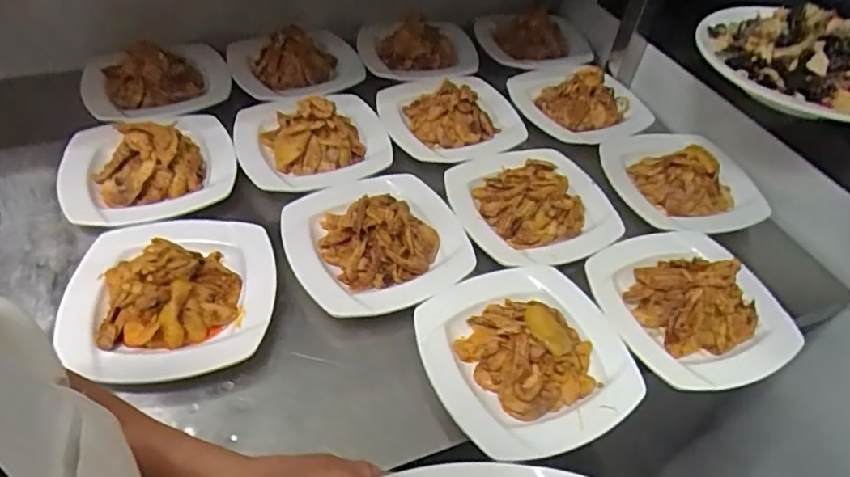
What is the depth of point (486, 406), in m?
0.541
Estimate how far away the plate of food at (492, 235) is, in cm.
66.5
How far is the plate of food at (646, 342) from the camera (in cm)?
58.7
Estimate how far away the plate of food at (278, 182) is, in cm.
70.2
